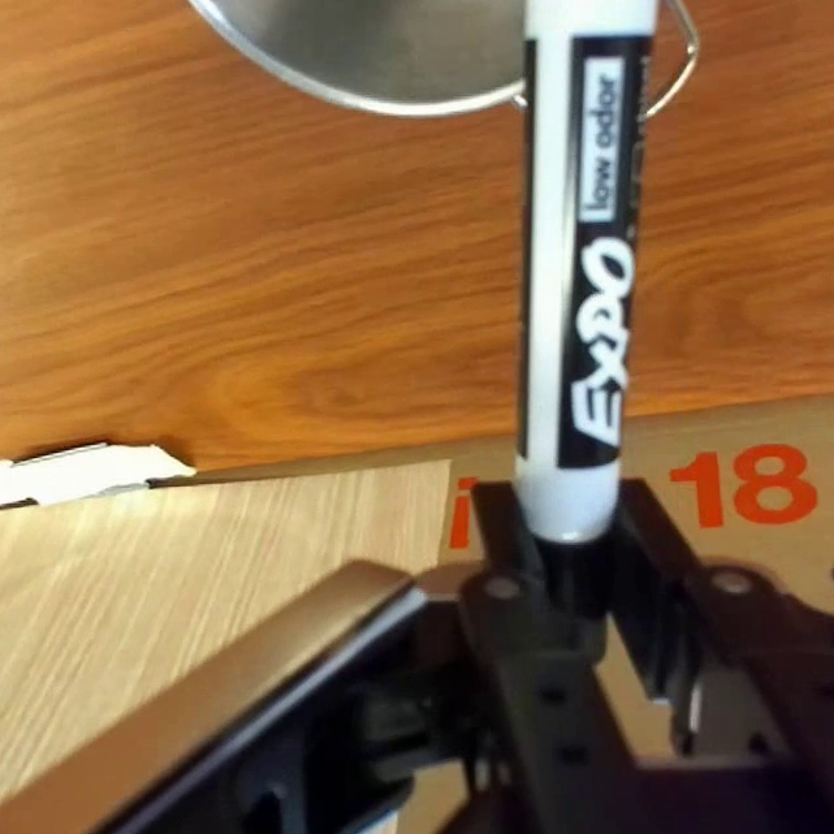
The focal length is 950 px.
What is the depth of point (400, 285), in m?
0.304
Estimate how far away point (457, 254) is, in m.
0.291
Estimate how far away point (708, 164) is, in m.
0.256
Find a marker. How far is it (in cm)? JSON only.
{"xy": [590, 11], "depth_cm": 12.0}
